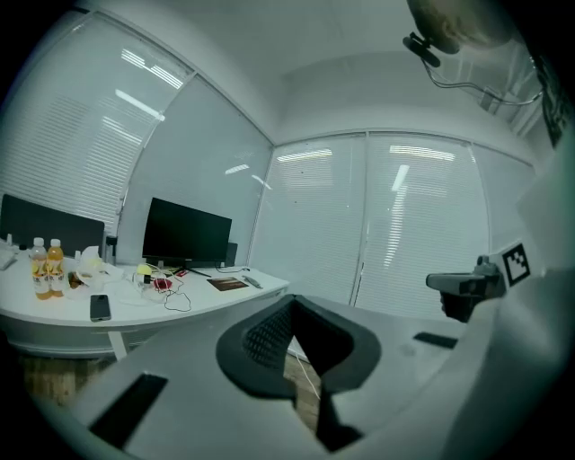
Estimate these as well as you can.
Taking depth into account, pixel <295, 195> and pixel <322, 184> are 1.0 feet apart.
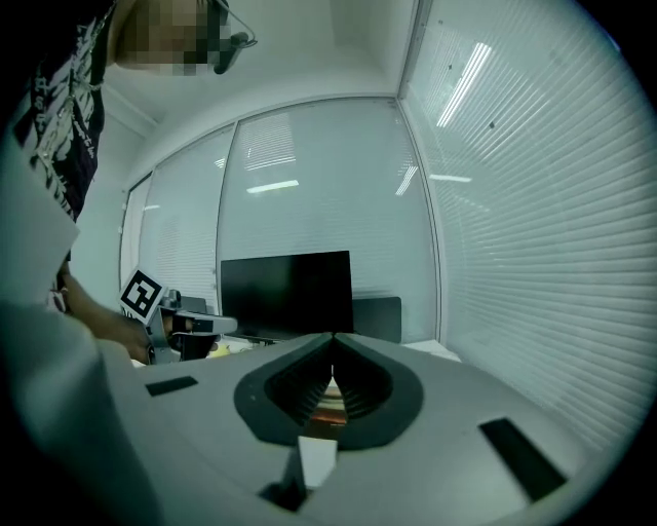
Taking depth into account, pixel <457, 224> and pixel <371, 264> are 1.4 feet apart.
